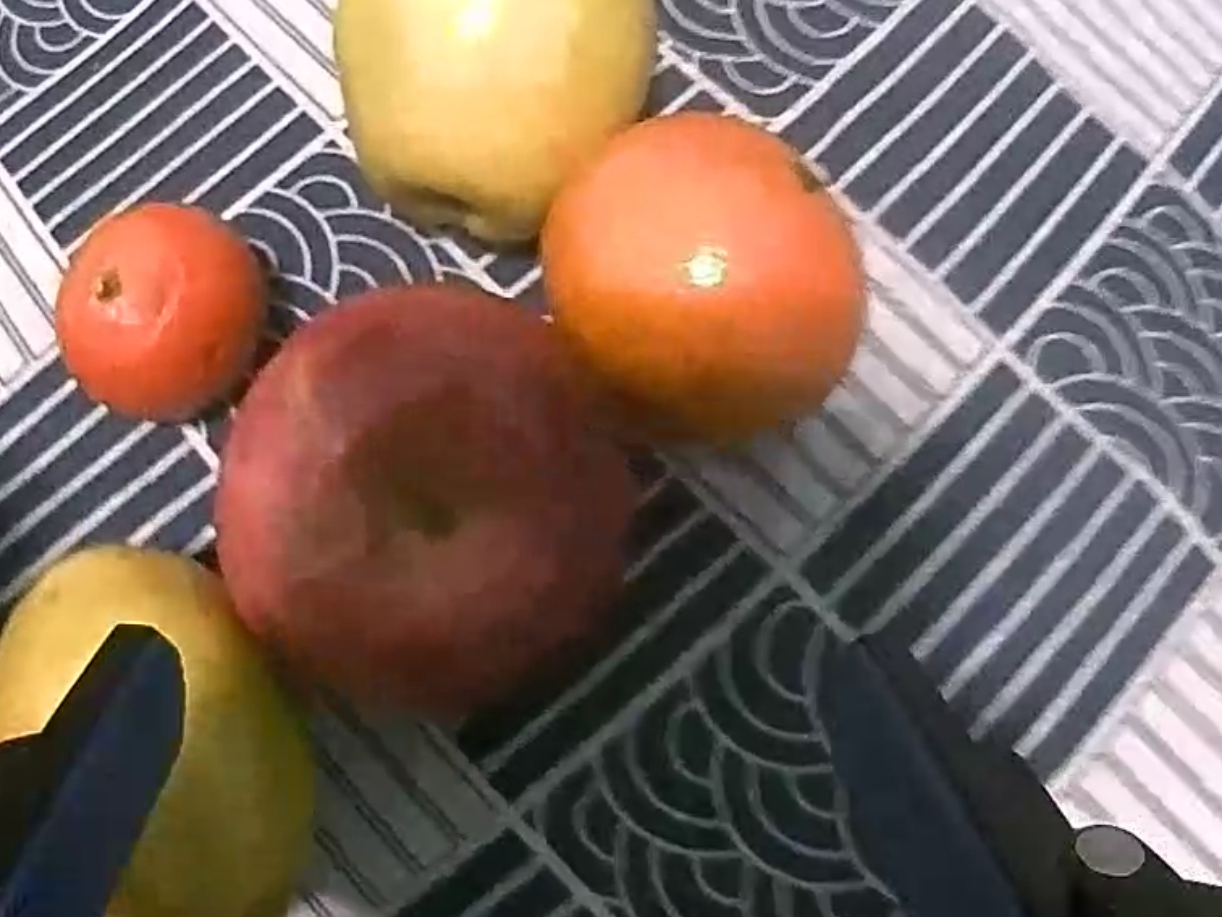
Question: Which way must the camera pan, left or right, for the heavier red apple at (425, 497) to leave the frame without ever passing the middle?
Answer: right

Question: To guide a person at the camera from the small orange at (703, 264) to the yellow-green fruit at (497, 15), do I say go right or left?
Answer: left

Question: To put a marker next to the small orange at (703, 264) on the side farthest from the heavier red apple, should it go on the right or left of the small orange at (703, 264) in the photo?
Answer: right

